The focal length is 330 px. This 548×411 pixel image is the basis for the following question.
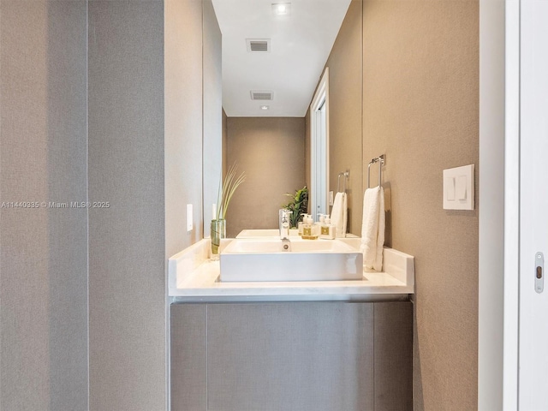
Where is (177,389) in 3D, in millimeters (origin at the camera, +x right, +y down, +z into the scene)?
(-316, 602, 1069)

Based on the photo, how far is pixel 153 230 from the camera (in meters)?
1.02

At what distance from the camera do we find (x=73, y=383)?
96cm

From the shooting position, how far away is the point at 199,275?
1248mm

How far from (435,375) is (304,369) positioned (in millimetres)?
395

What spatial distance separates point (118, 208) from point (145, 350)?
45cm

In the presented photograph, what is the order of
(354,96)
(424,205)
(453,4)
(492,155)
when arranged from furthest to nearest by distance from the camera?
(354,96), (424,205), (453,4), (492,155)

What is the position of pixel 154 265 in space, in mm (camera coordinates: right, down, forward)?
(-372, 188, 1017)

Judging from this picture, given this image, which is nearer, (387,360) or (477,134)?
(477,134)

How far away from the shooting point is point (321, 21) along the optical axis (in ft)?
5.60

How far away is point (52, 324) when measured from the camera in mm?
882

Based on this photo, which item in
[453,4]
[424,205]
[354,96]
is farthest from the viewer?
[354,96]

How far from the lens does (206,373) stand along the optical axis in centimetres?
108

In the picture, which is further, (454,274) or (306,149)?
(306,149)

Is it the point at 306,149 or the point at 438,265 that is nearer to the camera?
the point at 438,265

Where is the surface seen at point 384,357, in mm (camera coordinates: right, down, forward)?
(368, 505, 1083)

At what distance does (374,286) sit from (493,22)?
78 cm

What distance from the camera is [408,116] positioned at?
3.63 ft

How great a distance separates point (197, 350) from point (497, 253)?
90 cm

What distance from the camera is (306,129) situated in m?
1.82

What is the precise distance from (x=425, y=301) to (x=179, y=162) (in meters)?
0.95

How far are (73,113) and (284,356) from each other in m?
1.00

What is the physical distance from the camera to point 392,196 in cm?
127
